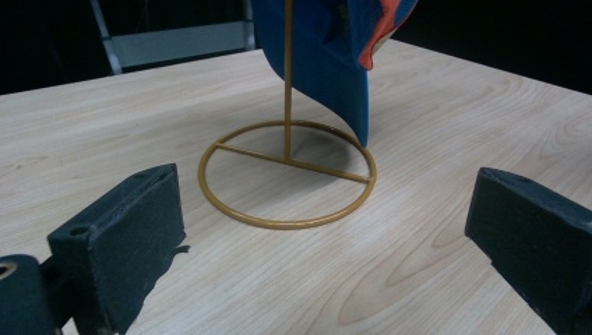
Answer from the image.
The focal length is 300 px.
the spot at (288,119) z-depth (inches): 10.0
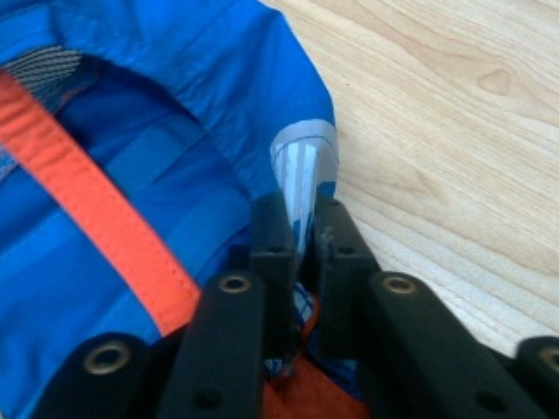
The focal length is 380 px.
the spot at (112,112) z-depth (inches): 4.3
